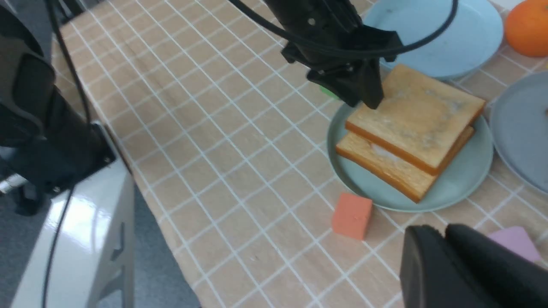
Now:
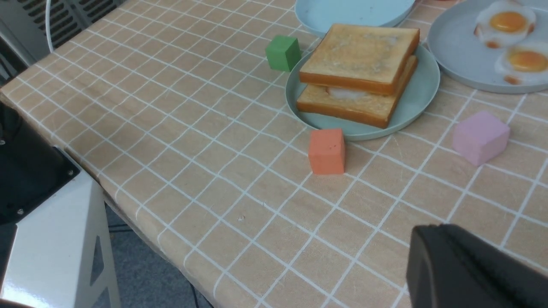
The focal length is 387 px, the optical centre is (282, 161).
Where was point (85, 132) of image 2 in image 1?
[127, 112]
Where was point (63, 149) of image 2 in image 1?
[103, 126]
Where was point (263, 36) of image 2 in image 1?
hidden
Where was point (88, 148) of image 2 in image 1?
[127, 132]
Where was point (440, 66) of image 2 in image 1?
[495, 147]
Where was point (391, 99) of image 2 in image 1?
[432, 176]
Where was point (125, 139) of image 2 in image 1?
[163, 132]
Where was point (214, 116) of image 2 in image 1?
[252, 132]
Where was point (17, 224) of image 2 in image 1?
[52, 200]
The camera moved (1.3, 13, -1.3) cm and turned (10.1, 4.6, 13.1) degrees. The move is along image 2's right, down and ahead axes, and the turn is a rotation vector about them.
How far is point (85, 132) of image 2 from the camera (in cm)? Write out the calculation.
In image 1: (127, 112)
Lens distortion: small
With the camera's turn undone = (127, 112) rotated by (-10.1, -4.6, -13.1) degrees = (90, 221)
Shift in y = 221 - 132 = 89 px
Pixels from centre = 221 - 161 = 60 px
Depth = (focal length * move down - pixels from centre * move ahead) / shift = (387 * 13 - 60 * (-1.3)) / 89 = (5031 - (-78)) / 89 = 5109 / 89 = 57.4 cm
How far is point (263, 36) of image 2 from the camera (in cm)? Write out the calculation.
In image 1: hidden, so can't triangulate
Estimated depth ≈ 63.7 cm
